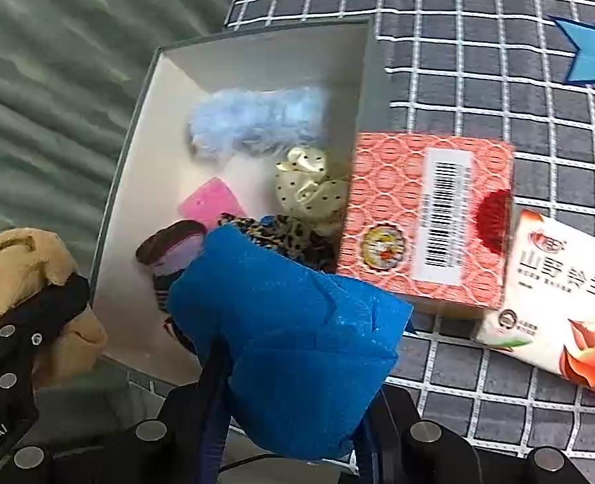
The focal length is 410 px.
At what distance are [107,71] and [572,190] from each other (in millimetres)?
899

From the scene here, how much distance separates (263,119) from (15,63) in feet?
2.151

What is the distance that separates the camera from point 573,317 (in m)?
0.208

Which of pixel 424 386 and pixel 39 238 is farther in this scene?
pixel 424 386

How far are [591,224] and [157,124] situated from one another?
0.386 metres

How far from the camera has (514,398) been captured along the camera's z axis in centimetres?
26.3

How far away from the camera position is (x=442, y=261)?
16.7cm

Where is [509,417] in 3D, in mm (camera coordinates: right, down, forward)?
(157, 129, 255)

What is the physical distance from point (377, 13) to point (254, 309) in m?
0.383

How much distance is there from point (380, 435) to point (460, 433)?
0.233 metres

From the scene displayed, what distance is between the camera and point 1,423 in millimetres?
88

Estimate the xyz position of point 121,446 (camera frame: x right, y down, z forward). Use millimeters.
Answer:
(-35, 40, 69)

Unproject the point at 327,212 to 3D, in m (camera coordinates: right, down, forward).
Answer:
(0.021, -0.021, 0.293)

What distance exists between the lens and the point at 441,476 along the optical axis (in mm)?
62

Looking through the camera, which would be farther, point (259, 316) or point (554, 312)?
point (554, 312)

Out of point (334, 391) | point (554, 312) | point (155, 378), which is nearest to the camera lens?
point (334, 391)

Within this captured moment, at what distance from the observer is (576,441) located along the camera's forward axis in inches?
8.95

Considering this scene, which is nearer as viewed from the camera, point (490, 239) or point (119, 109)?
point (490, 239)

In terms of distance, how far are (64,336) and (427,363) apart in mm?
251

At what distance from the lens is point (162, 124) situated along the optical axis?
0.362 metres

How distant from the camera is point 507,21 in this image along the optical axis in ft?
1.058

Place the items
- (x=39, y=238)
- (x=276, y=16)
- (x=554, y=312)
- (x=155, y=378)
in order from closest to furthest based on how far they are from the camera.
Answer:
(x=39, y=238) < (x=554, y=312) < (x=155, y=378) < (x=276, y=16)

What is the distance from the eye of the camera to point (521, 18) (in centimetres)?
31.7
